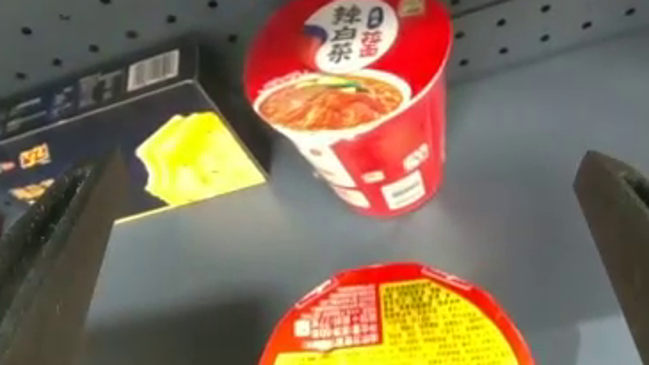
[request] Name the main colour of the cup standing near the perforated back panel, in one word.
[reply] Red
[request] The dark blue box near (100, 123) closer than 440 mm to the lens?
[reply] Yes
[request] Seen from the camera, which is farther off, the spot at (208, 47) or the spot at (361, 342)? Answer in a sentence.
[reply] From the camera's viewpoint, the farther of the spot at (208, 47) and the spot at (361, 342) is the spot at (208, 47).
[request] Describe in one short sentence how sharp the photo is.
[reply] The photo is somewhat soft and blurry, so the small print is hard to read.
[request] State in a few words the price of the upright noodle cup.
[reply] Can't tell from the photo.
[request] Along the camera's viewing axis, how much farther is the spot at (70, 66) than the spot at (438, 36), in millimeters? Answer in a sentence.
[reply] The spot at (70, 66) is farther from the camera than the spot at (438, 36) by 74 mm.
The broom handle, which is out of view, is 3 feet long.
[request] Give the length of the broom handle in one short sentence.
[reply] The broom handle is 3 feet long.
